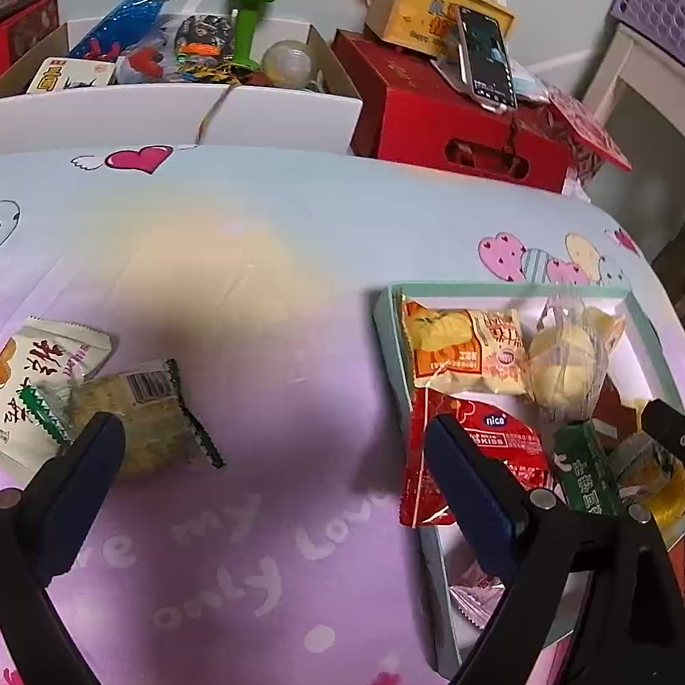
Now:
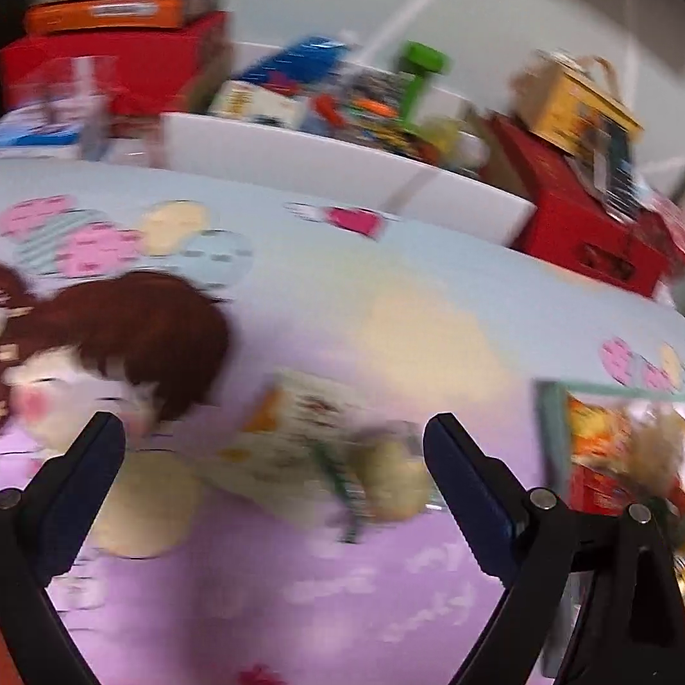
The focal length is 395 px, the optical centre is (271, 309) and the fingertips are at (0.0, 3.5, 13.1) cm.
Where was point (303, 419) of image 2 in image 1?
[31, 367]
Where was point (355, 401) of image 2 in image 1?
[94, 342]
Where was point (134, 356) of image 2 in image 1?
out of view
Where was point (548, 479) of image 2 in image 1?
[389, 412]
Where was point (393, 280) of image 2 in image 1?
[172, 210]
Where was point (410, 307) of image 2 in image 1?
[187, 232]
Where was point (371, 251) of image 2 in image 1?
[151, 185]
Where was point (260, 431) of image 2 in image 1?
out of view
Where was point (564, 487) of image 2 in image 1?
[407, 419]
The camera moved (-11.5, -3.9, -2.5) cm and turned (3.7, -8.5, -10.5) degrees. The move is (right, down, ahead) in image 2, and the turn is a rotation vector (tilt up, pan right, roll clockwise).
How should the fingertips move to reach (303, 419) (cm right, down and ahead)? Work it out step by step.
Match in image 1: (31, 367)
Lens distortion: too large to triangulate
Depth by eye: about 20.9 cm
Right of the camera: about 1.8 cm
Down from the camera: about 6.0 cm
From the fingertips = (right, down, depth) - fingertips = (1.8, 6.0, 20.9) - (0.0, 3.5, 13.1) = (1.8, 2.5, 7.8) cm
Between the fingers? no
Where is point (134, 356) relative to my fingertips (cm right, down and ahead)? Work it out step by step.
Match in image 1: out of view, so can't triangulate
Depth by eye: about 23.3 cm
Right of the camera: about -8.5 cm
Down from the camera: about 3.0 cm
From the fingertips = (right, down, depth) - fingertips = (-8.5, 3.0, 23.3) - (0.0, 3.5, 13.1) = (-8.5, -0.5, 10.2) cm
Between the fingers? no
